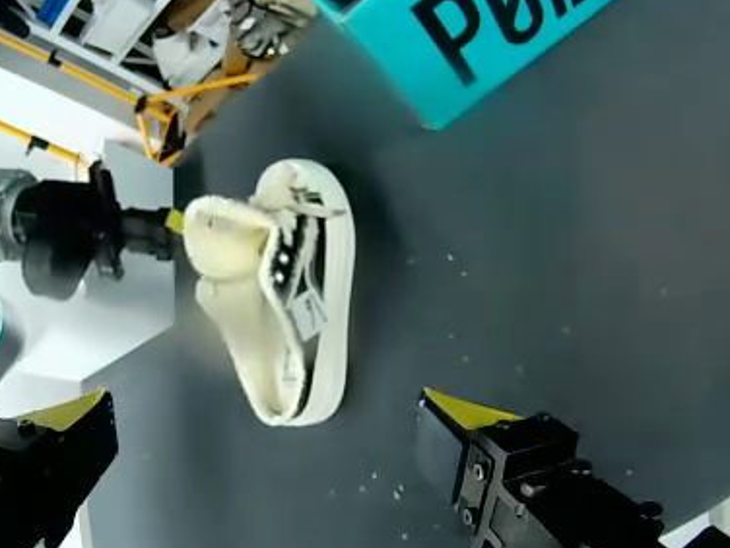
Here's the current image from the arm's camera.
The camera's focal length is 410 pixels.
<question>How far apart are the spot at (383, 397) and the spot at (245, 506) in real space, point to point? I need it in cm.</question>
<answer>19.9</answer>
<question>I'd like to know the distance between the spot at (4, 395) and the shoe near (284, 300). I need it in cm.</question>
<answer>153.9</answer>
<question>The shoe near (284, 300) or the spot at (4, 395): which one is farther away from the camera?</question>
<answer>spot at (4, 395)</answer>
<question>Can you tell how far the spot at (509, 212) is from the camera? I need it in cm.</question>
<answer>31.4</answer>
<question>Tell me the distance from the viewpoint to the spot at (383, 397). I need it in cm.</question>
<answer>33.1</answer>
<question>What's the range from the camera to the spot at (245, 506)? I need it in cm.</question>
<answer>37.0</answer>
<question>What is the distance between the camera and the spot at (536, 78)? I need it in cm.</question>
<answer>32.1</answer>
